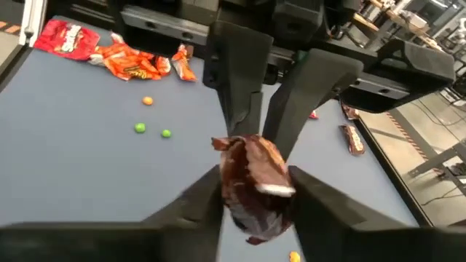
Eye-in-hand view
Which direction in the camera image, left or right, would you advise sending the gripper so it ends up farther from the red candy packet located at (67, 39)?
Right.
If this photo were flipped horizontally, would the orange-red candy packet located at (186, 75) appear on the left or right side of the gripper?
Right.
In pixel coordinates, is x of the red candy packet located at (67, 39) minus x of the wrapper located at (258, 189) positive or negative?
Negative.
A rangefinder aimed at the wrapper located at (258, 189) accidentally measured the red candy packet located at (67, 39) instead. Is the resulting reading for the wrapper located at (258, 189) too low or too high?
Too high.
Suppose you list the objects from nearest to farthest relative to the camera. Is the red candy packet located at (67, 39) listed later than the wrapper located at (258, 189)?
Yes.
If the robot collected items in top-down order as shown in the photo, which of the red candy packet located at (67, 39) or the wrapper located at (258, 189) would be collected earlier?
The red candy packet.
